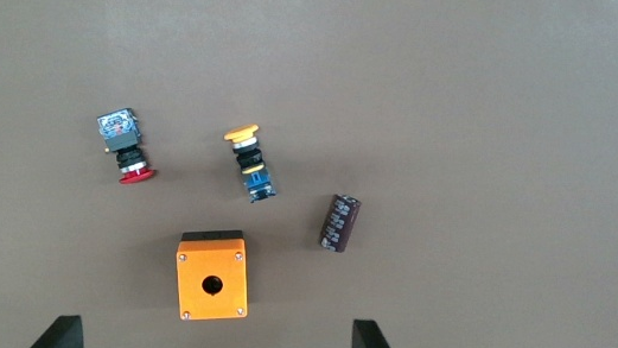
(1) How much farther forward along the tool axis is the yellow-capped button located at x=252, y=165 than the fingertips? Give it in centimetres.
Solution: 33.8 centimetres
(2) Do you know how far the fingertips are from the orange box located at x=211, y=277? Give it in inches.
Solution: 13.8 inches
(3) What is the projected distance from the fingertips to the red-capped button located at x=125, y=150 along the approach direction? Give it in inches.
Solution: 13.3 inches
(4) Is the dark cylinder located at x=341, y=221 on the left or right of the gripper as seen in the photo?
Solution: Right
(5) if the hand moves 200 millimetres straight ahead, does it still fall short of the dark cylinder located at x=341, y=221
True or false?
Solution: True
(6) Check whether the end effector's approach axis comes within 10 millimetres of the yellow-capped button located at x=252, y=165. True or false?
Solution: False
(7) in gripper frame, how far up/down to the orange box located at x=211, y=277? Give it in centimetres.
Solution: Down: 10.5 centimetres
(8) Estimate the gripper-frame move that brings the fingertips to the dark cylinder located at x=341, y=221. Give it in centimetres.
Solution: Right: 11.5 centimetres; down: 4.7 centimetres; forward: 35.2 centimetres
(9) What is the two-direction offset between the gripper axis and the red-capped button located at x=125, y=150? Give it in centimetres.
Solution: Left: 12.2 centimetres; up: 3.5 centimetres
